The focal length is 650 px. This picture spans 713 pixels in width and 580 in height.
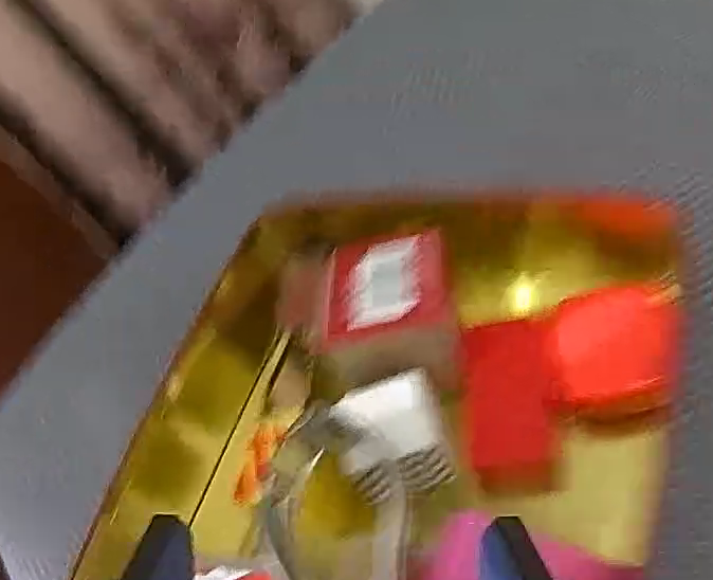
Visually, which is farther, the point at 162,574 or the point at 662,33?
the point at 662,33

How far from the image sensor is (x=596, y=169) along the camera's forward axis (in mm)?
318

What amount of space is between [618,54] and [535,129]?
78mm

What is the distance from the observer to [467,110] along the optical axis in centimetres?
38.0

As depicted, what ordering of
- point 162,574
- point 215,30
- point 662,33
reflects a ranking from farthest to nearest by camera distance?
point 215,30, point 662,33, point 162,574

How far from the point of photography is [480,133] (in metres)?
0.366

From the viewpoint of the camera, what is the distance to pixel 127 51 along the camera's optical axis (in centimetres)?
65.4

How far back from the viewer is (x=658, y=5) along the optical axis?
36.0 cm

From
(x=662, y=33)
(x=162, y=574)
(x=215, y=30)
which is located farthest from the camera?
(x=215, y=30)

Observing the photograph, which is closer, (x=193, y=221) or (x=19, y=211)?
(x=193, y=221)

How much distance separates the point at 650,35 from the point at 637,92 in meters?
0.054

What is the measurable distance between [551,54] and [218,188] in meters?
0.240

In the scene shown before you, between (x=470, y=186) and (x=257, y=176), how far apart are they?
156 millimetres

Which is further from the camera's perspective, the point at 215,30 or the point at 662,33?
the point at 215,30

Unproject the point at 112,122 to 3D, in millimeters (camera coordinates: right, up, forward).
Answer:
(-268, 194, 678)

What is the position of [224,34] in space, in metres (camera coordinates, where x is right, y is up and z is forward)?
(-0.151, 0.305, 0.719)

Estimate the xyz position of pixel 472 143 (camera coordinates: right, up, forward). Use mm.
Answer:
(66, 85, 364)

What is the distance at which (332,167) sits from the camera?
40.5 cm

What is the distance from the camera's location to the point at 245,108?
786 mm

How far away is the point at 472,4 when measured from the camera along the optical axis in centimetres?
43.6

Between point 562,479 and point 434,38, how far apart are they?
31.7cm

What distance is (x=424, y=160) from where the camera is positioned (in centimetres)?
37.4

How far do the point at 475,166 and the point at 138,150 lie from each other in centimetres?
48.1
